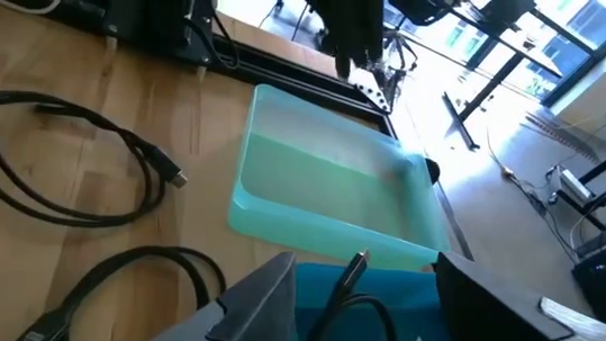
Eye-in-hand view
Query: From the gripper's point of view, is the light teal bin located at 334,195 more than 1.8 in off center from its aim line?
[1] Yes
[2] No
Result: 1
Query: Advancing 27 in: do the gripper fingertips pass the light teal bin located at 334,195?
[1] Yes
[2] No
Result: 1
